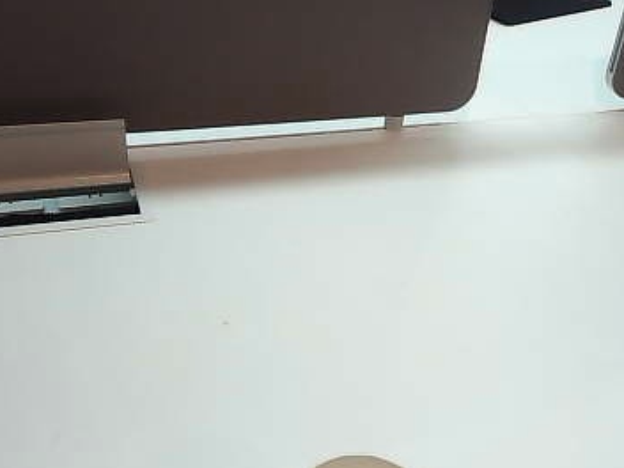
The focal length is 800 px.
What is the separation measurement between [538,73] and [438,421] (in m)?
0.732

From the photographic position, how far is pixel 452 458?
54.5cm

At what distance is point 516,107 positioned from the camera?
1.048 meters

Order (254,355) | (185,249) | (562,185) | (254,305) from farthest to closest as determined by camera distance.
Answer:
(562,185)
(185,249)
(254,305)
(254,355)

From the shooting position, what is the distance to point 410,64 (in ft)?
3.010

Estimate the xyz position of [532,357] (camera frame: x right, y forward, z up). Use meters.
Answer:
(0.178, 0.636, -0.099)

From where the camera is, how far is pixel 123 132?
2.731ft

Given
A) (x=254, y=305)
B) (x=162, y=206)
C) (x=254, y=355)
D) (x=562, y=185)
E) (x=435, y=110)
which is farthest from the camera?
(x=435, y=110)

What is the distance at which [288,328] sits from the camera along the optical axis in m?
0.651

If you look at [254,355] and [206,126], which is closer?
[254,355]

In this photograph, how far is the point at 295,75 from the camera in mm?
883

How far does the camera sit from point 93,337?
0.632m

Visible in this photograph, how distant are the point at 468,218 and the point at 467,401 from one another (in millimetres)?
261

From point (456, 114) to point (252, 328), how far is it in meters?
0.494

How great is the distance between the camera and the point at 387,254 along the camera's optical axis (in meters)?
0.746

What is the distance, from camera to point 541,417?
1.900 feet

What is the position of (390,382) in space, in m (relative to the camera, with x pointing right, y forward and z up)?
(0.060, 0.604, -0.112)

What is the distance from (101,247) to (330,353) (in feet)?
0.793

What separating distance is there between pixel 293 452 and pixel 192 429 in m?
0.072

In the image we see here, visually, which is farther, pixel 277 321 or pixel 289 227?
pixel 289 227

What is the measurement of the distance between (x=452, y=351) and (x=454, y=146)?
37.2 cm

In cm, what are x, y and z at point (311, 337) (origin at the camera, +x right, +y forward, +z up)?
(-0.1, 64.3, -8.3)

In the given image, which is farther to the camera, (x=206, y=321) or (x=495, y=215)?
(x=495, y=215)
